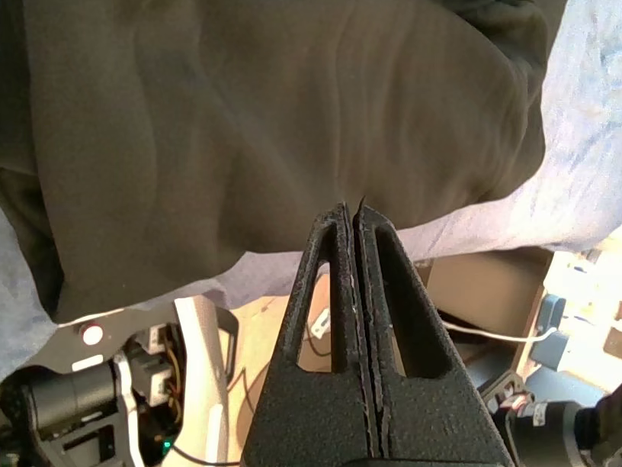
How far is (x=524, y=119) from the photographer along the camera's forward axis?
0.438m

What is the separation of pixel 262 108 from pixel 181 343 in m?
0.673

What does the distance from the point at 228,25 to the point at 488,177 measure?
0.296m

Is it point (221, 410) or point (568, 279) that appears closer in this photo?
point (221, 410)

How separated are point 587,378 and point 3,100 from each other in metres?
1.877

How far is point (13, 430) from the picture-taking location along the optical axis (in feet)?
2.316

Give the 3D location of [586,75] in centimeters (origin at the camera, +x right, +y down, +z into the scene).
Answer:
(44.0, -25.2, 79.3)

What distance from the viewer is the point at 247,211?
251 mm

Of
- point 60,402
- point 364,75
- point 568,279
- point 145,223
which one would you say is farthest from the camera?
point 568,279

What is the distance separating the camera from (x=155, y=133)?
200mm

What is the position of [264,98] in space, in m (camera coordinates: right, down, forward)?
(-0.023, -0.067, 0.244)

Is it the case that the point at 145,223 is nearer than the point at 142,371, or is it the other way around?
the point at 145,223

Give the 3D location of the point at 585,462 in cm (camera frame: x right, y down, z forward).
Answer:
(29.9, 24.9, 53.9)

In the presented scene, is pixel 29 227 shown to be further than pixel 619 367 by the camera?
No

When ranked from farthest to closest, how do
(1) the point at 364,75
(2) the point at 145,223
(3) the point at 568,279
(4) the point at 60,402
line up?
(3) the point at 568,279
(4) the point at 60,402
(1) the point at 364,75
(2) the point at 145,223

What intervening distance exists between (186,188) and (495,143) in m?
0.296

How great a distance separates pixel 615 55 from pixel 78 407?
1057mm

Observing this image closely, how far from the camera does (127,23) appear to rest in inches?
6.90

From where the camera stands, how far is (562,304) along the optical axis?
1.434 metres

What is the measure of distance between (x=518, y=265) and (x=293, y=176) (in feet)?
4.153

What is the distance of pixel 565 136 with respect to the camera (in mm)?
816

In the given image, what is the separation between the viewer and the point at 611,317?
5.184 feet

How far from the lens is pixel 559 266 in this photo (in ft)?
4.470
